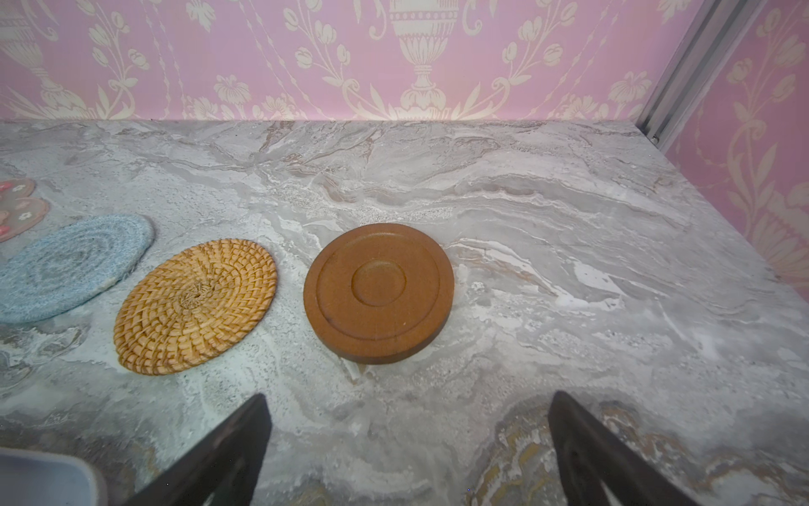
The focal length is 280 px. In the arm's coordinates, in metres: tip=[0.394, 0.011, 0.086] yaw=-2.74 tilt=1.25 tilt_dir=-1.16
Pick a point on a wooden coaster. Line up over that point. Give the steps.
Wooden coaster: pixel (378, 291)
Spot straight below the gripper: (408, 459)
Gap right in the picture ≈ -0.021 m
Gap up in the picture ≈ 0.095 m
Picture right, in the arm's axes = (cos(yaw), sin(yaw)) = (cos(-2.74), sin(-2.74)) = (-0.920, -0.391)
Picture up, in the arm's axes = (-sin(yaw), cos(yaw)) = (0.391, -0.920)
Move = gap right · picture right + gap up · picture up = -0.021 · (-0.920, -0.391) + 0.095 · (0.391, -0.920) = (0.056, -0.079) m
New position = tip + move = (0.394, 0.011) + (0.056, -0.079) = (0.450, -0.068) m
Distance to move = √(0.056² + (-0.079)²) = 0.097 m
Lined up to begin with (within 0.02 m)? 0.097 ≥ 0.02, so no
